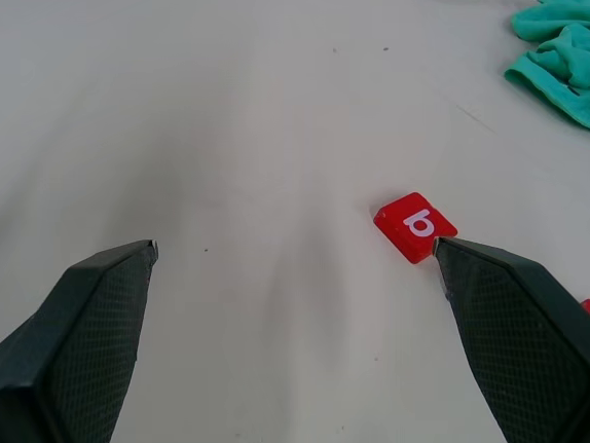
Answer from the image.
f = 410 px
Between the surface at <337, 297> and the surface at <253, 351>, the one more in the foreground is the surface at <253, 351>.
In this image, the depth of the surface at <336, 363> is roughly 6.3 in.
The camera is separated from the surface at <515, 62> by 13.4 in.
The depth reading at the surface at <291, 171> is 8.5 in.
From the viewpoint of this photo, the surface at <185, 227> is 7.0 in away.
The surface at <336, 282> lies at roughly 7.2 in from the camera.
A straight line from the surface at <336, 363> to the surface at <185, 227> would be 3.3 in long.
